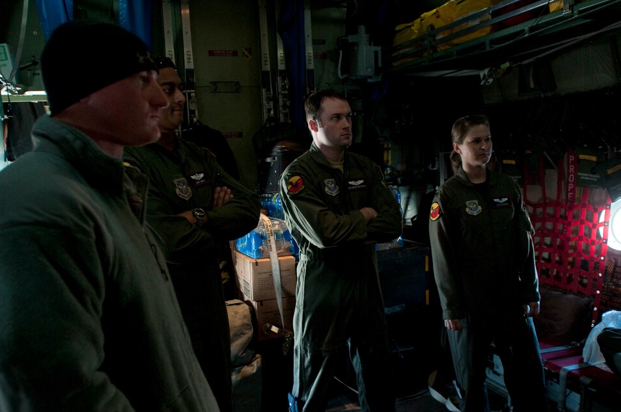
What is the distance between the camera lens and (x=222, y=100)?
508 cm

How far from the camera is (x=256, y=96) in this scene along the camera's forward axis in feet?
17.2

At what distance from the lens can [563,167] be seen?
4050 millimetres

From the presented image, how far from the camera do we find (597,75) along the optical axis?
3.83 meters

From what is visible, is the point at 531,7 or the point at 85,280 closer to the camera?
the point at 85,280

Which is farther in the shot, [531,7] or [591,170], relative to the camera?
[591,170]

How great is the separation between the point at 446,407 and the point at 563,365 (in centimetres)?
97

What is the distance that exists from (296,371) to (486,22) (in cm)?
300

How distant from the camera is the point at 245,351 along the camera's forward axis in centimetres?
343

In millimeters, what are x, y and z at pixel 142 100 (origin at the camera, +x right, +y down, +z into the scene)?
(-398, -251, 1059)

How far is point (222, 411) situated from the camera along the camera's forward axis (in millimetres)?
2367

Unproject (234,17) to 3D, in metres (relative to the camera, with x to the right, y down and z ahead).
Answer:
(-0.87, -2.15, 5.09)

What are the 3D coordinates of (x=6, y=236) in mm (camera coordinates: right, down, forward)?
(-486, 49, 710)

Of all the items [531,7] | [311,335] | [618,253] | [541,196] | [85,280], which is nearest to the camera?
[85,280]

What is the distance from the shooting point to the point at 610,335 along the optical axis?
292 centimetres

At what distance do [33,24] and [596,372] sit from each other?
579 centimetres

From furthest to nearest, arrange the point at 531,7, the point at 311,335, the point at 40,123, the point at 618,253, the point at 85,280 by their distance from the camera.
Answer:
the point at 618,253 > the point at 531,7 > the point at 311,335 > the point at 40,123 > the point at 85,280

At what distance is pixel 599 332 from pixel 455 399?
1223 mm

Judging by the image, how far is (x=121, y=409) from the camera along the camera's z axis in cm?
78

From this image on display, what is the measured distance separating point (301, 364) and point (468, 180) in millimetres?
1664

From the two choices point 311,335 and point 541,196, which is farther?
point 541,196

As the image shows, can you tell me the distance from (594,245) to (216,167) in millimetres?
3281

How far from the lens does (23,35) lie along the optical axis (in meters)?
2.60
